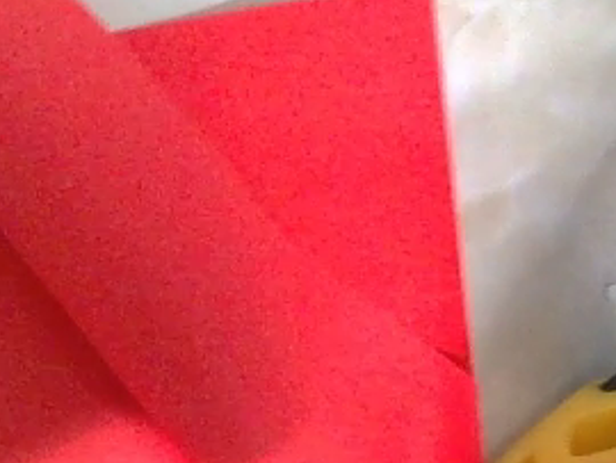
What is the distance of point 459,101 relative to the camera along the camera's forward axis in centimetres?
14.6

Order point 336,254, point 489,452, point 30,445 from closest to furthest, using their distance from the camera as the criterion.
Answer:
point 30,445 < point 336,254 < point 489,452

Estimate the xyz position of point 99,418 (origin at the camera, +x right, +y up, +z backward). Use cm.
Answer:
(-2.6, -2.4, -11.3)

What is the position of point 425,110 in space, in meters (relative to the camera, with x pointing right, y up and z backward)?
(0.018, 0.018, -0.138)

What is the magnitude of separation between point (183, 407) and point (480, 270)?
2.37 inches

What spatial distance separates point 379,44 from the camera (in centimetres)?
13.2

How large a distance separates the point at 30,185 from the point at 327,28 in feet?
0.157

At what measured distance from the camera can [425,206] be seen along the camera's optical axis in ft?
0.458

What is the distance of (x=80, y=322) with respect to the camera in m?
0.109

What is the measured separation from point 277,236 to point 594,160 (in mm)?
74

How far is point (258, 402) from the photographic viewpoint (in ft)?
0.388

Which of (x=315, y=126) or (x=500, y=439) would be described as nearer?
(x=315, y=126)

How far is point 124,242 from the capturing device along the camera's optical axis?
0.106 metres

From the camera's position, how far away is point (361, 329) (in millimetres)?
135

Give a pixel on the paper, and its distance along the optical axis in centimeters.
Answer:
[83,363], 11.2 centimeters

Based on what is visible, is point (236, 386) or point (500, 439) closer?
point (236, 386)

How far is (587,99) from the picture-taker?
6.47 inches

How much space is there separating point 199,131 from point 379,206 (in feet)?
0.104
